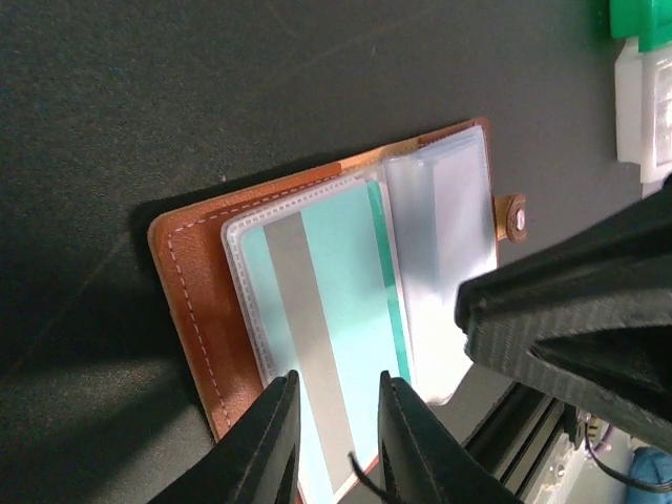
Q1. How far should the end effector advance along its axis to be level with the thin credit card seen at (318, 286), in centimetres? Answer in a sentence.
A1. Looking down the gripper's axis, the fingertips are behind the thin credit card seen at (318, 286) by 2.8 cm.

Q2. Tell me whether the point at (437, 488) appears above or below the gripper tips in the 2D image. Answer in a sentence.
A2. In the 2D image, the point at (437, 488) is below the gripper tips.

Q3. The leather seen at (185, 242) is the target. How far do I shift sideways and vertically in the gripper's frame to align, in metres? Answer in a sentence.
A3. The sideways and vertical offset from the gripper's axis to the leather seen at (185, 242) is 0.034 m left and 0.035 m up.

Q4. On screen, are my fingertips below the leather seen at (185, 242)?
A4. Yes.

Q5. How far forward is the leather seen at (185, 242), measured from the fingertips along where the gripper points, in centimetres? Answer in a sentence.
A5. The gripper's remaining advance to be level with the leather seen at (185, 242) is 1.1 cm.

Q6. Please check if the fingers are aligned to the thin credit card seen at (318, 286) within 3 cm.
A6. Yes

